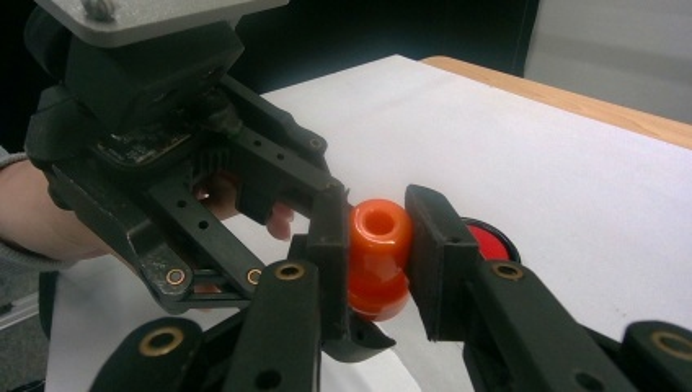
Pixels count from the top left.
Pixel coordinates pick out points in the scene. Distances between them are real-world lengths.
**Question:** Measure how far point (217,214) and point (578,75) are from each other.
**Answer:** 1667 mm

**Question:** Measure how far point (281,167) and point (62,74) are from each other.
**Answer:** 70 mm

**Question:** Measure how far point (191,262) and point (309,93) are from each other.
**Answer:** 413 mm

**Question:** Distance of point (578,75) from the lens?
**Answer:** 1412 mm

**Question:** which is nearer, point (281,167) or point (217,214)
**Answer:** point (281,167)

